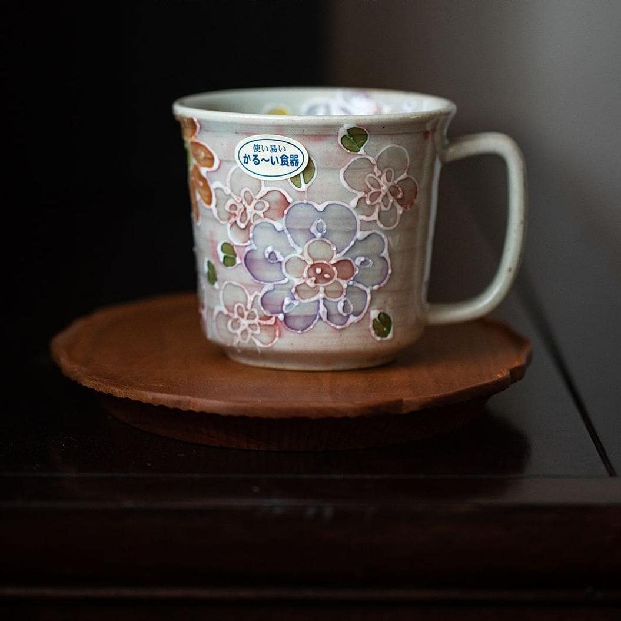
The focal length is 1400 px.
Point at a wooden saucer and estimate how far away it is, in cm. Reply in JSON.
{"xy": [282, 398], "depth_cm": 42.3}
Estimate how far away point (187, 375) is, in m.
0.45
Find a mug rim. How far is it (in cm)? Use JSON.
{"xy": [264, 119], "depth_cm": 42.7}
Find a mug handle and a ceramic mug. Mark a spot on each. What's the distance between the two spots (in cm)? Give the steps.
Mug handle: at (511, 231), depth ≈ 47.0 cm
Ceramic mug: at (326, 219), depth ≈ 43.7 cm
Offset in the image plane ≈ 6.2 cm
Depth offset = 47.0 - 43.7 = 3.3 cm
Straight-line distance = sqrt(offset in the image plane^2 + depth offset^2) = sqrt(6.2^2 + 3.3^2) = 7.0 cm
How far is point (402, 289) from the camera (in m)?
0.46
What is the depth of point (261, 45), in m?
0.62
